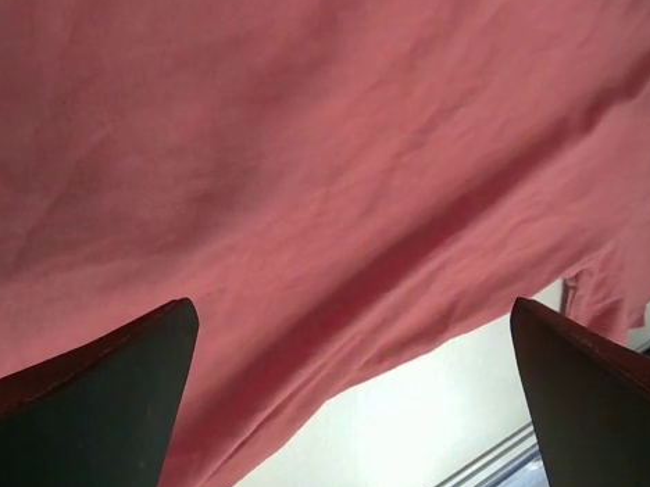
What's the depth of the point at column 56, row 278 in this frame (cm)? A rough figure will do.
Its depth is about 17 cm.
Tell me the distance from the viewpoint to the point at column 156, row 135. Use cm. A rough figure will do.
It's 16 cm away.
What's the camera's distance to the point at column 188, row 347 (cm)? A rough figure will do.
The point at column 188, row 347 sits about 15 cm away.
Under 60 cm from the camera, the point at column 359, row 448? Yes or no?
Yes
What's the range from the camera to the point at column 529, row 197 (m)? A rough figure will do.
It's 0.29 m away.
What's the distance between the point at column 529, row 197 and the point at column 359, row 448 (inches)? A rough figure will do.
It comes to 7 in.
